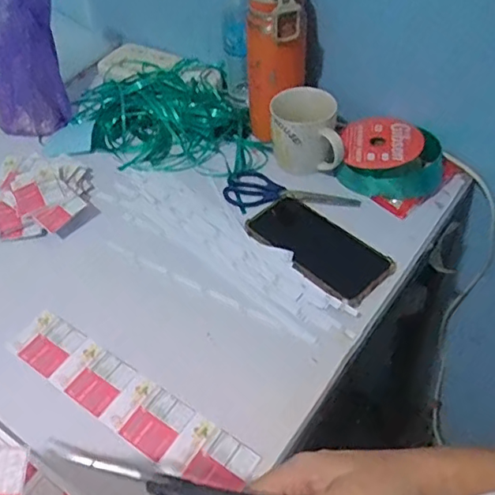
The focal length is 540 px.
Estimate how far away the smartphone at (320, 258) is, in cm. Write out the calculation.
Edge pixels: (258, 213), (375, 287)
Actual size across the line of sight ≈ 16.0 cm
Size in the image = √((375 − 258)² + (287 − 213)²) = 138 px
Depth = focal length × actual size ÷ size in the image = 540 × 16.0 ÷ 138 = 62.6 cm
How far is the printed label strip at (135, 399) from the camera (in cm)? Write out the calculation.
Edge pixels: (22, 331), (242, 484)
Actual size across the line of sight ≈ 26.1 cm
Size in the image = √((242 − 22)² + (484 − 331)²) = 268 px
Depth = focal length × actual size ÷ size in the image = 540 × 26.1 ÷ 268 = 52.6 cm
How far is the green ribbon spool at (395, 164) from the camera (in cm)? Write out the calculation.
Edge pixels: (335, 170), (442, 169)
Actual size across the line of sight ≈ 13.6 cm
Size in the image = √((442 − 335)² + (170 − 169)²) = 107 px
Depth = focal length × actual size ÷ size in the image = 540 × 13.6 ÷ 107 = 68.6 cm
